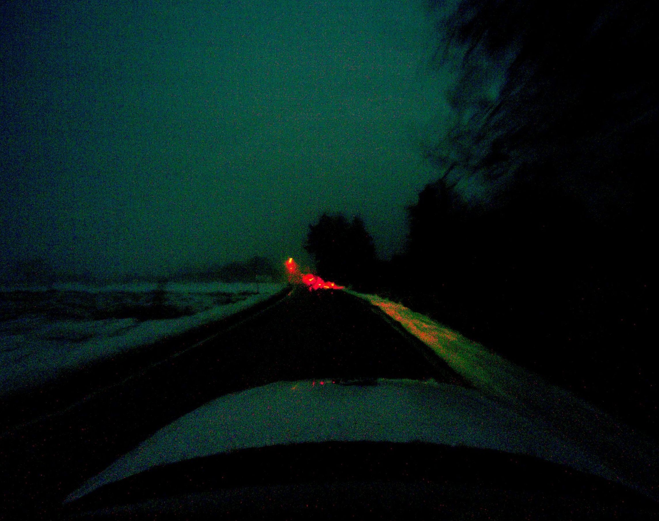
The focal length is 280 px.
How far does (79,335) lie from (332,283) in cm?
2277

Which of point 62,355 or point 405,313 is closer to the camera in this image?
point 62,355

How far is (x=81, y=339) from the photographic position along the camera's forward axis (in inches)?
275

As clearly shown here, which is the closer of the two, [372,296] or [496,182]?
[496,182]

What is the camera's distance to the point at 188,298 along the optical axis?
62.6ft

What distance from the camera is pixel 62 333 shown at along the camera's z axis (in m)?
7.48

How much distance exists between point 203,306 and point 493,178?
514 inches

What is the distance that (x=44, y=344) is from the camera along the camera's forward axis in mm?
6522

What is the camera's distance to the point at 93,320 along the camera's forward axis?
9.38m

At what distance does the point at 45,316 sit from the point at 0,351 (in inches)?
283

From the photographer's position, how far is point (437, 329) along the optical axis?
700 centimetres

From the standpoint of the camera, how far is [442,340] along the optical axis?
584 centimetres

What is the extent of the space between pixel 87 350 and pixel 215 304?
30.3 ft

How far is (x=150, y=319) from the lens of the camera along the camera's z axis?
9.59 meters

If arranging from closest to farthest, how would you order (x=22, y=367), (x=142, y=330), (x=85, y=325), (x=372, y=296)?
1. (x=22, y=367)
2. (x=142, y=330)
3. (x=85, y=325)
4. (x=372, y=296)

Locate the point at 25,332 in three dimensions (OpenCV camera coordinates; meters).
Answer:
(-7.75, 1.86, 7.84)

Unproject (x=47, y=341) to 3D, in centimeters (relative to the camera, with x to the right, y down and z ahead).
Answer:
(-622, 181, 676)

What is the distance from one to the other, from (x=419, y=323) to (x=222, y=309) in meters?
9.29

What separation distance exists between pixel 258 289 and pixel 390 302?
13.2m

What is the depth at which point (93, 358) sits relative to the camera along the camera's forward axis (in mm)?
5231

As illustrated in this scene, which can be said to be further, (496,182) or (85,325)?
(85,325)

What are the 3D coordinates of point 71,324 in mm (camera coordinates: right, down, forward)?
(-7720, 1946, 9116)

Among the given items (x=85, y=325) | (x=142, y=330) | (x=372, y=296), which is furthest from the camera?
(x=372, y=296)
